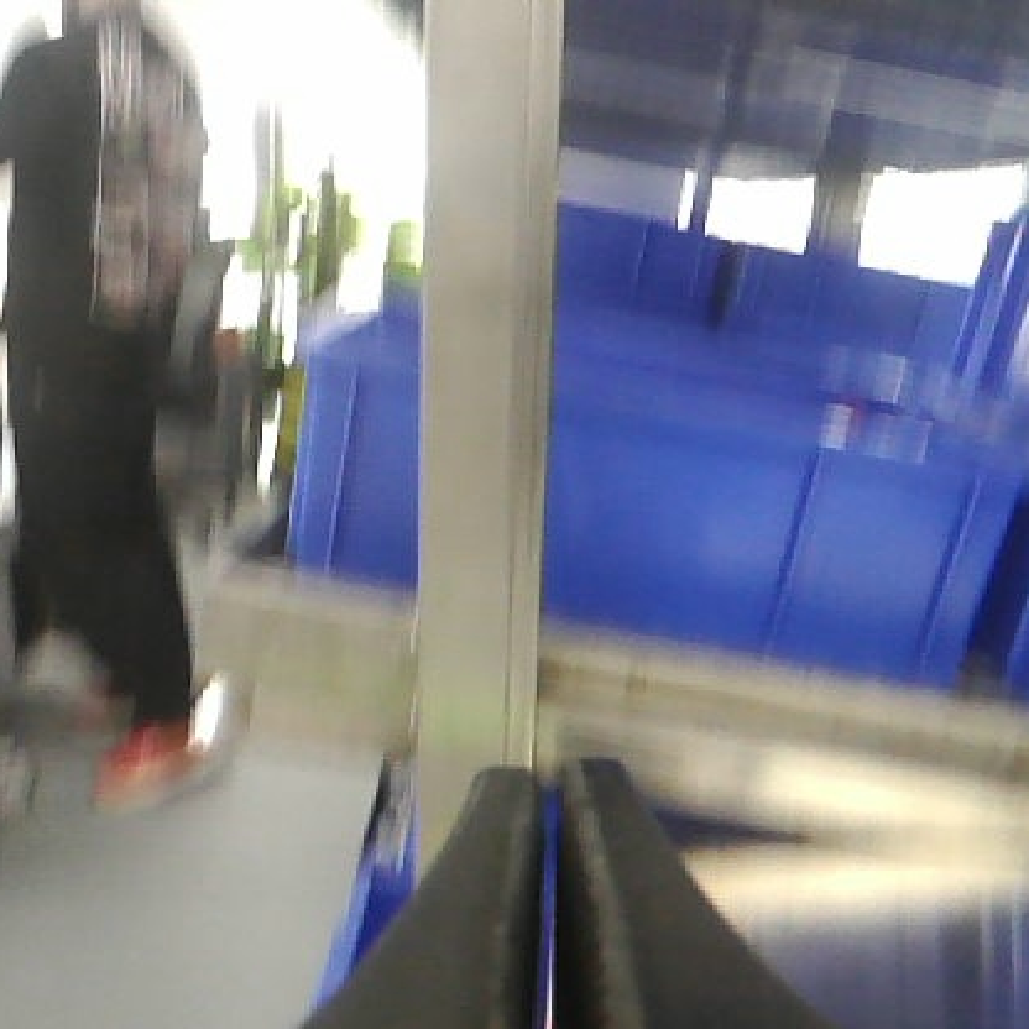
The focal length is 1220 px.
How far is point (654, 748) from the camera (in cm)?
67.0
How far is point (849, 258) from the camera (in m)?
1.370
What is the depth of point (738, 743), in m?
0.669
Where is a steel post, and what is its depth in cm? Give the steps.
Pixel: (486, 374)
Endpoints: (418, 435), (547, 437)
Size in pixels = sqrt((547 - 418)^2 + (437 - 435)^2) = 129 px
Actual size: about 6.4 cm
Depth = focal length * actual size / size in pixels = 1220 * 6.4 / 129 = 60.5 cm
